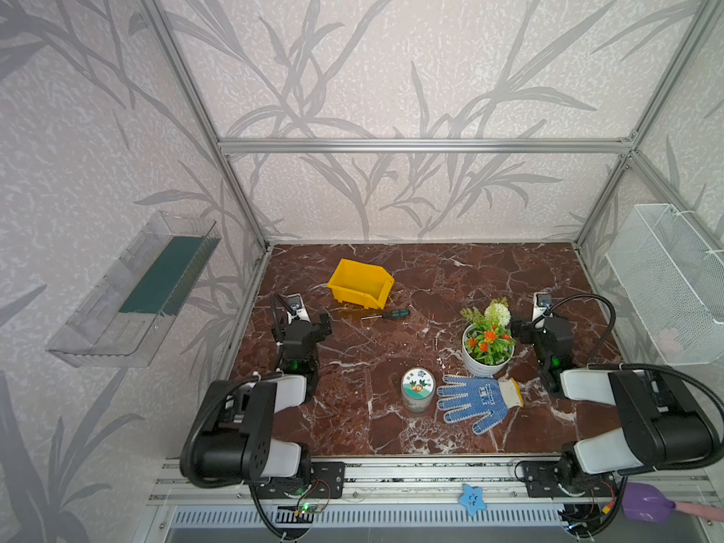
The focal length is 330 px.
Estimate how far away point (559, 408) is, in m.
0.86
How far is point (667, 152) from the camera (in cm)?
87.4
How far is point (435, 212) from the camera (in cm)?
118.7
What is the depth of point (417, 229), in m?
1.24
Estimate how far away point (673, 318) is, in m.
0.81
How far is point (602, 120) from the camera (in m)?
0.93
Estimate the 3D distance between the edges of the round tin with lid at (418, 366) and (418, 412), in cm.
11.0
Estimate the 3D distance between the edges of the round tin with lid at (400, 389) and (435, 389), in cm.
8.4
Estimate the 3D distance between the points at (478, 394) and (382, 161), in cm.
73.3
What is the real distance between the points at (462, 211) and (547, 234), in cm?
35.8
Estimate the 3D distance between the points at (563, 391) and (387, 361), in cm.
45.9
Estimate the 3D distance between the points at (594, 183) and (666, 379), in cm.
78.8
